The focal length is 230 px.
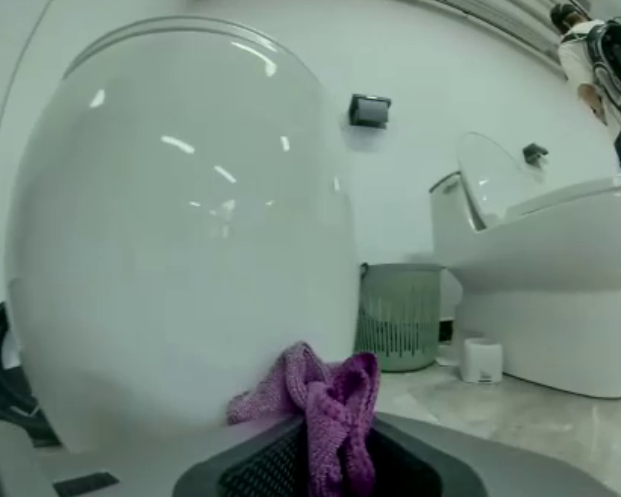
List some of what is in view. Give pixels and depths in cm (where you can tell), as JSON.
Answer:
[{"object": "cloth", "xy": [326, 441], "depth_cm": 6.4}, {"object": "bowl", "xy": [179, 290]}]

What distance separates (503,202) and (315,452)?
830mm

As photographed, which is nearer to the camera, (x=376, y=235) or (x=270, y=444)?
(x=270, y=444)

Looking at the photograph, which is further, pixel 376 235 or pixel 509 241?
pixel 376 235

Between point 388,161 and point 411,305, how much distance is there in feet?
2.339

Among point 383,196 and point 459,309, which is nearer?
point 459,309

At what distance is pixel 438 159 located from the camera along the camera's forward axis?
102.8cm

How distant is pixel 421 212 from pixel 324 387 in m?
1.031

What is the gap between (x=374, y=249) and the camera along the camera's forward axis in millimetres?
931

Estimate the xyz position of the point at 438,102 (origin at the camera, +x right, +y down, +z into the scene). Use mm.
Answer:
(681, -849, 1107)

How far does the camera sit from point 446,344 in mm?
817

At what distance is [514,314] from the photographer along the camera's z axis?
44.4 centimetres

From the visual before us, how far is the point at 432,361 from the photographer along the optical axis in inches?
22.64

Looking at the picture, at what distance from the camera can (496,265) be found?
1.609 ft

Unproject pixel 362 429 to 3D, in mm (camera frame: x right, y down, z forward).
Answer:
(19, 68, 68)

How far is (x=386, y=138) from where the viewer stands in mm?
1035

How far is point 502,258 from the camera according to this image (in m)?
0.466

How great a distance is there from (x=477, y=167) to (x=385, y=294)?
0.537m
